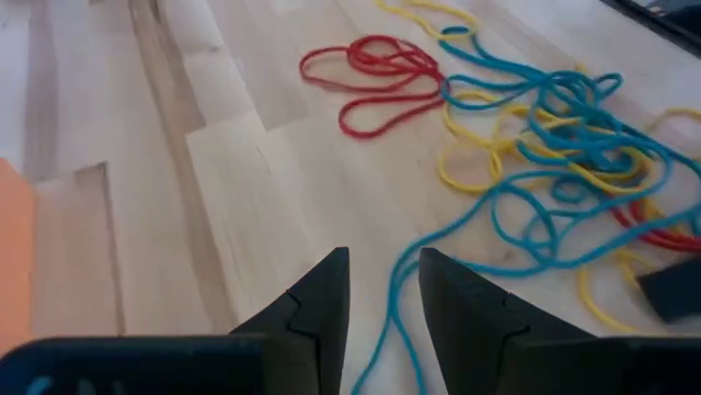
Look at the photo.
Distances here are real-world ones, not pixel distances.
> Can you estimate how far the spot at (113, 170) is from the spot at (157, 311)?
Approx. 8.9 cm.
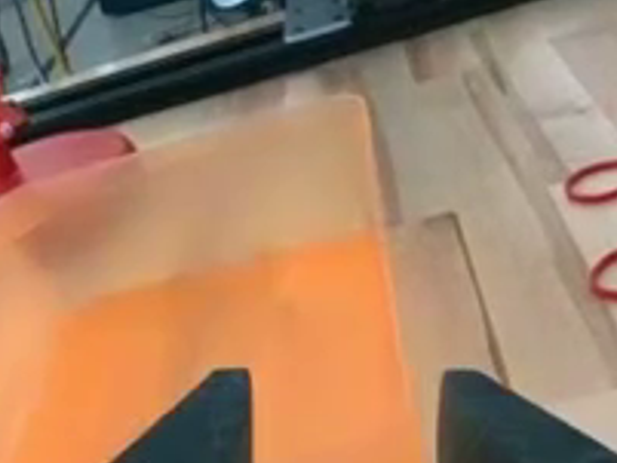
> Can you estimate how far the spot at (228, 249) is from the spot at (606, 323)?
Approx. 15.3 cm.
